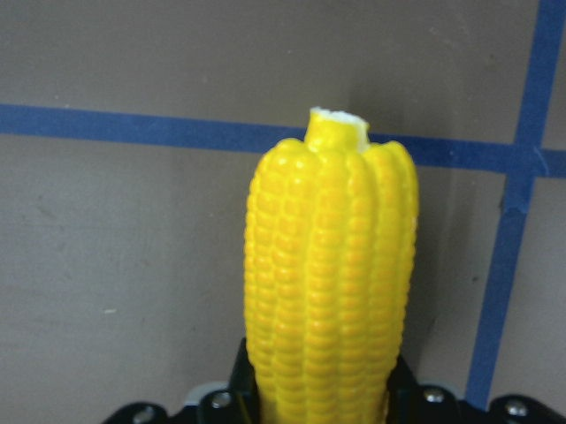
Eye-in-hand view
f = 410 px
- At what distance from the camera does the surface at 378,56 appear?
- 14.1 centimeters
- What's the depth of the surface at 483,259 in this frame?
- 15.6 centimeters
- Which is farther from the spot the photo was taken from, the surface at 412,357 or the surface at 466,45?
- the surface at 412,357
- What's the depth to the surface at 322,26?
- 13.8 centimeters
